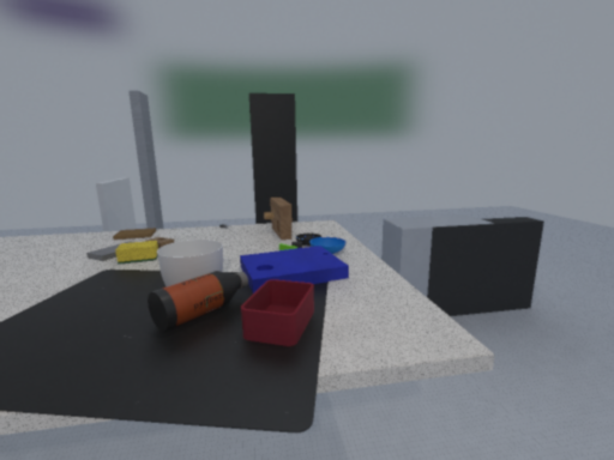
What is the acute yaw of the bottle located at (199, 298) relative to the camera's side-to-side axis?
50°
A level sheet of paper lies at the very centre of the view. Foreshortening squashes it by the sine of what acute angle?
14°
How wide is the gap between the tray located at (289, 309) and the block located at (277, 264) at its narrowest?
6.0 cm
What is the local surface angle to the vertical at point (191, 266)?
2°
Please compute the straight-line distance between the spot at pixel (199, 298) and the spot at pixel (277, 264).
21.8 cm
